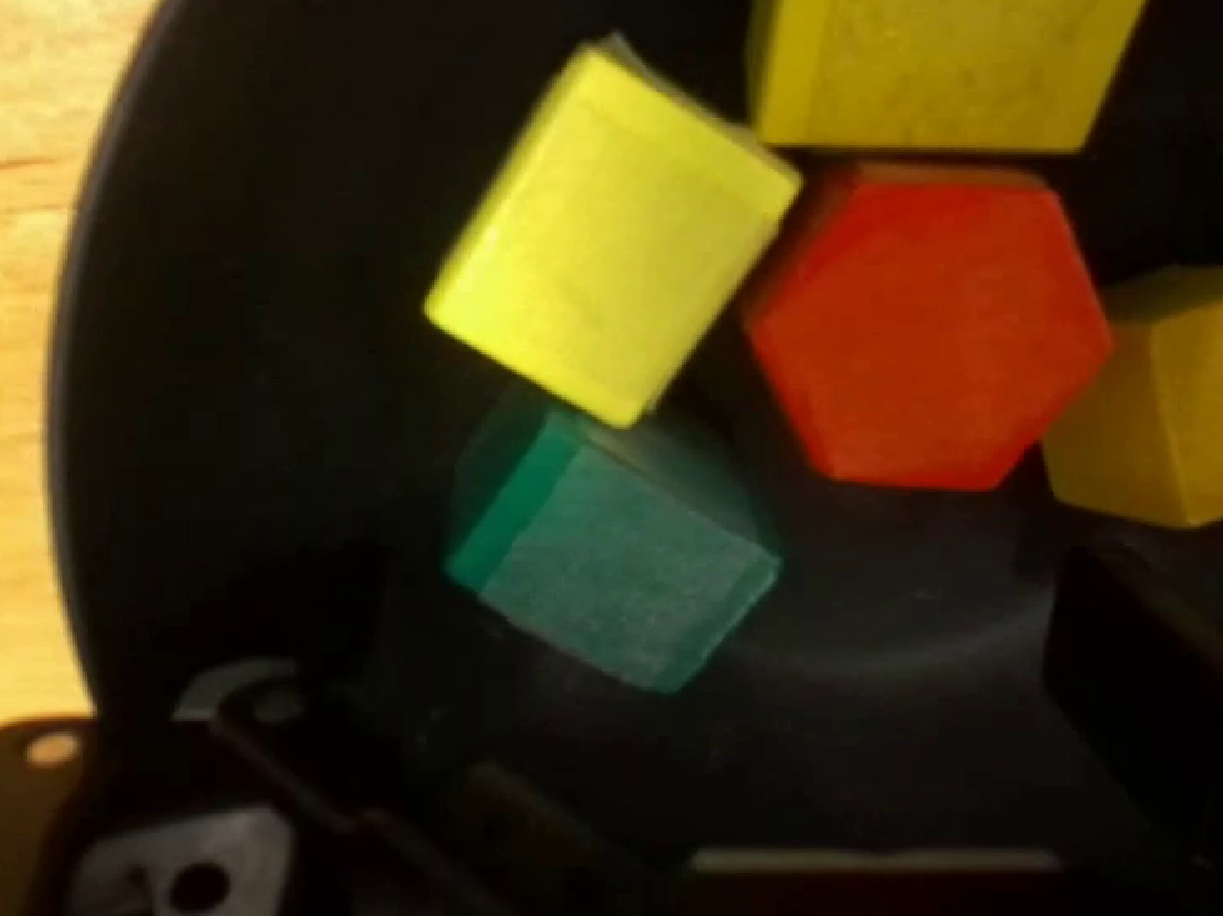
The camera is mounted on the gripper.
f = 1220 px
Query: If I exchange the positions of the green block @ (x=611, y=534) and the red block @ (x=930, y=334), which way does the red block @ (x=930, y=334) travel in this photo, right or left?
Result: left
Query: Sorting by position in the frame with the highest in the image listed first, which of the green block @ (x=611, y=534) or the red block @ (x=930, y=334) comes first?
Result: the red block
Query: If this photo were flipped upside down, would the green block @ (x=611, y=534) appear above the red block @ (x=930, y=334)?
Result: yes
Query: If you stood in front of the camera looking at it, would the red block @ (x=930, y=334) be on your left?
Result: yes
